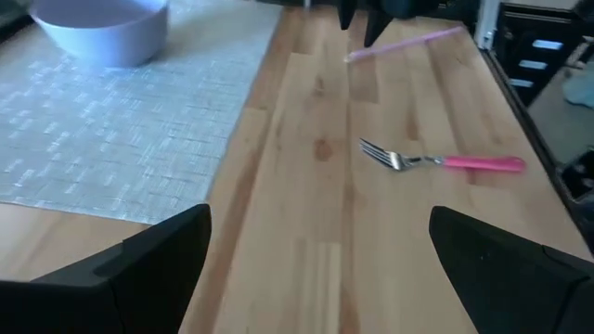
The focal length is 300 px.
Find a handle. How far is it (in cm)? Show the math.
Pixel: (506, 163)
Edge pixels: (444, 163), (525, 164)
Size in the image = √((525 - 444)² + (164 - 163)²) = 81 px
Physical size ≈ 9.2 cm
Depth = focal length × physical size / size in the image = 300 × 9.2 / 81 = 34.1 cm
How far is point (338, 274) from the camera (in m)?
0.245
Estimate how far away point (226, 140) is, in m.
0.335
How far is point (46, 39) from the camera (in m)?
0.443
